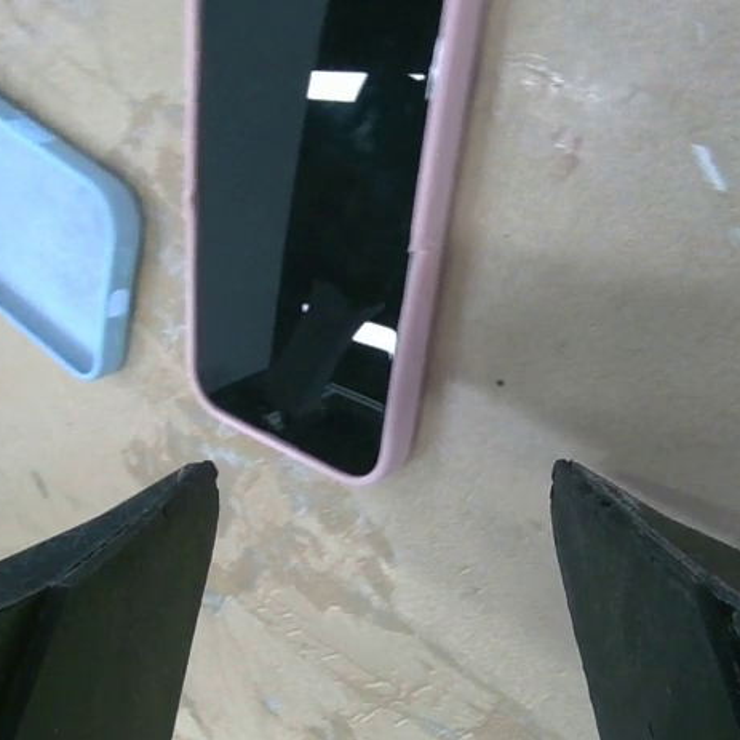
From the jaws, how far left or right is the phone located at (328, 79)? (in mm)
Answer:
left 11 millimetres
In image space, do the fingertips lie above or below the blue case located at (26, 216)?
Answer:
below
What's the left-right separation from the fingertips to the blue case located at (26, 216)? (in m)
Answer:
left 0.130 metres
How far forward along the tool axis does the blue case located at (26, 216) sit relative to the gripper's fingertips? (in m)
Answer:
0.140 metres
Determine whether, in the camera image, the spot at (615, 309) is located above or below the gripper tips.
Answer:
above
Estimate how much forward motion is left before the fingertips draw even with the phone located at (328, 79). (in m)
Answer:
0.074 metres
